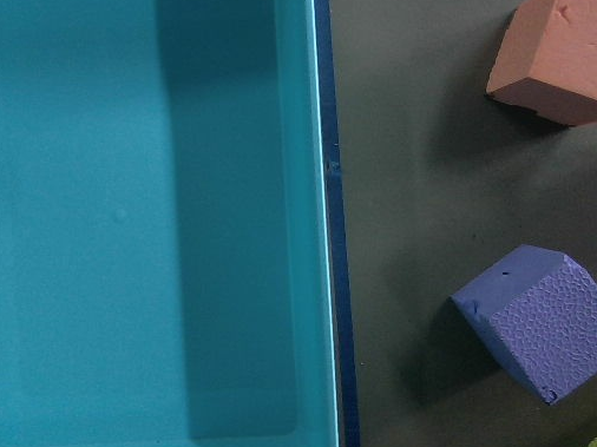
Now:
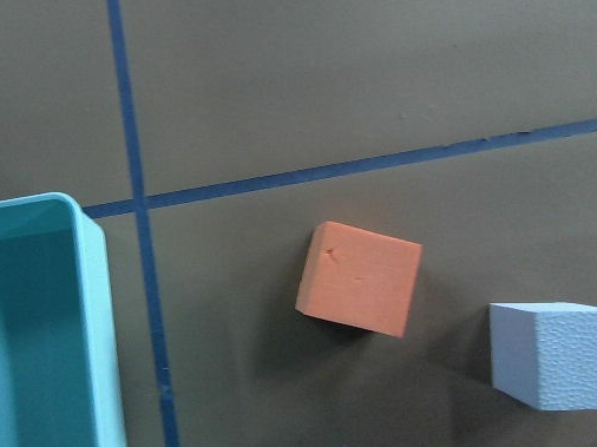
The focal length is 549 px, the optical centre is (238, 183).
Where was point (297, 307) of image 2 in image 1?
[490, 88]
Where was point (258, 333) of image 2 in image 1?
[440, 117]
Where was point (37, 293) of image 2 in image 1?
[199, 50]
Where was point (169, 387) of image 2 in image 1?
[338, 164]
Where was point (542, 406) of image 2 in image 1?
out of view
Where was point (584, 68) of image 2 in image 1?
out of view
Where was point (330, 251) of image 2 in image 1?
[563, 10]
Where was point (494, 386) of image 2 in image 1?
out of view
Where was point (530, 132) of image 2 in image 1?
out of view
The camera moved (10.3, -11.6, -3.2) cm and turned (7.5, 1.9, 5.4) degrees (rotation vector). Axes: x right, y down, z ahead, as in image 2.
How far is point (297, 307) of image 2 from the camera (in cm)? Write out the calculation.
In image 1: (490, 88)
Lens distortion: small
Without the rotation = (490, 88) rotated by (-7.5, -1.9, -5.4) degrees = (458, 140)
Shift in y = 140 - 307 = -167 px
Pixels from centre = 140 - 183 = -43 px
Depth = (focal length * move down - pixels from centre * move ahead) / shift = (549 * (-11.6) - (-43) * (-3.2)) / (-167) = (-6368.4 - 137.6) / (-167) = -6506 / (-167) = 39.0 cm
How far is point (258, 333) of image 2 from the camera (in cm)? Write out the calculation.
In image 1: (440, 117)
Lens distortion: small
Without the rotation = (440, 117) rotated by (-7.5, -1.9, -5.4) degrees = (414, 172)
Shift in y = 172 - 333 = -161 px
Pixels from centre = 172 - 183 = -11 px
Depth = (focal length * move down - pixels from centre * move ahead) / shift = (549 * (-11.6) - (-11) * (-3.2)) / (-161) = (-6368.4 - 35.2) / (-161) = -6403.6 / (-161) = 39.8 cm
